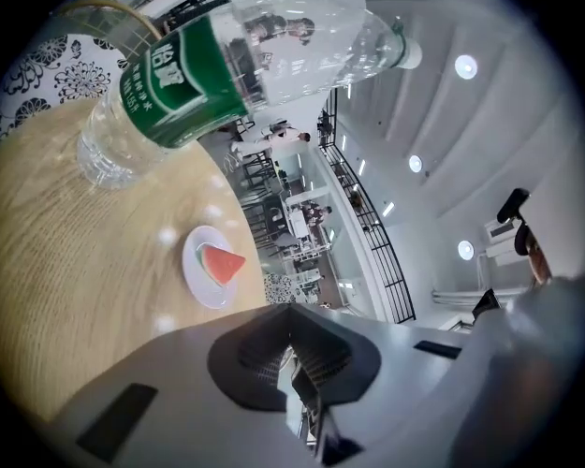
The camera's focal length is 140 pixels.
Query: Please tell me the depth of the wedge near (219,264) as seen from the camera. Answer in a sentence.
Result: By my estimate, the wedge near (219,264) is 0.22 m from the camera.
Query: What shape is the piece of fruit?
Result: A triangular wedge
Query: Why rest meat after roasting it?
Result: So it keeps more of its juices
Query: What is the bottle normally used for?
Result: Holding drinking water
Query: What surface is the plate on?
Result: The plate is on a light wooden table.
